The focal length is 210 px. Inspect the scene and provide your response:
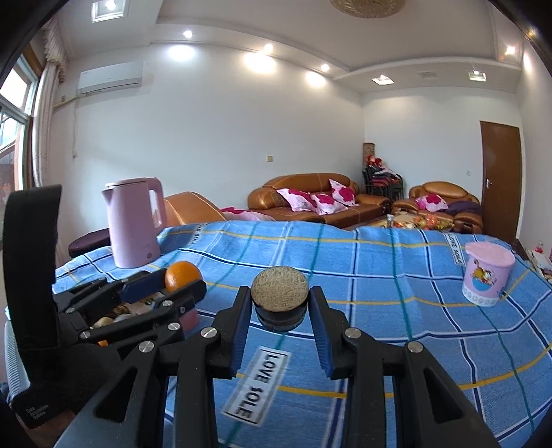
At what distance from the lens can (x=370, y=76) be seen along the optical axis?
280.0 centimetres

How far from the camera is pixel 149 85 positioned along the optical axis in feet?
5.311

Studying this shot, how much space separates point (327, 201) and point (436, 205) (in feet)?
5.697

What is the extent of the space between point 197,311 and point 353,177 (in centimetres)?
420.7

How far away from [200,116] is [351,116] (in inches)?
120.27

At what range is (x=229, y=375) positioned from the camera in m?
0.064

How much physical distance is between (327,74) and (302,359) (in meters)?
4.339

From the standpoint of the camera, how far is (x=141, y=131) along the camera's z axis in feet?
5.745

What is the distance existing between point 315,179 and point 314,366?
3.052 meters

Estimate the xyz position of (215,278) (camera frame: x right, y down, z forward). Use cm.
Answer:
(-12.0, 7.8, 38.5)

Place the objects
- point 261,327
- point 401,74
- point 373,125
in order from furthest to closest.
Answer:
point 373,125
point 401,74
point 261,327

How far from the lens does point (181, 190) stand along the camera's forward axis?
7.207 feet

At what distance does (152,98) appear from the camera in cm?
169.6

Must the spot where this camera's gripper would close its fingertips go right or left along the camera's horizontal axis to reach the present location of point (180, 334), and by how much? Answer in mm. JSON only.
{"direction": "left", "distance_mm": 51}

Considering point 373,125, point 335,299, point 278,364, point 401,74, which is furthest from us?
point 373,125

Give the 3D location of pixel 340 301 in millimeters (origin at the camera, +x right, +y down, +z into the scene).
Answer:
(92, 96, 297)

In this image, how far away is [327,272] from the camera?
37.8cm

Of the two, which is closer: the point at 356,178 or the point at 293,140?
the point at 293,140

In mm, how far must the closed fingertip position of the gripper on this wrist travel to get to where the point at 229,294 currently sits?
225

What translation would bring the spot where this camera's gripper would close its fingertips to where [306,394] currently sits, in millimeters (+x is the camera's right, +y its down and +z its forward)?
(25, 110, 27)

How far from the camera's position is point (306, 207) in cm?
236.3

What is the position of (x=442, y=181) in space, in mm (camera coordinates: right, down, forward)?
(3014, -1026, 2926)

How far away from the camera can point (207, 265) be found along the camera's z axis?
0.427 meters

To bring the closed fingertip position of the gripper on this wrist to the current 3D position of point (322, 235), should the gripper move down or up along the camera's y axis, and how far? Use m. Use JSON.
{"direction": "up", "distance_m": 0.041}

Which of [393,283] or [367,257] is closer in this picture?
[393,283]

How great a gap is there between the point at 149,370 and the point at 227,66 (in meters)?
3.157

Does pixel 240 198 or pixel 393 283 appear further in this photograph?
pixel 240 198
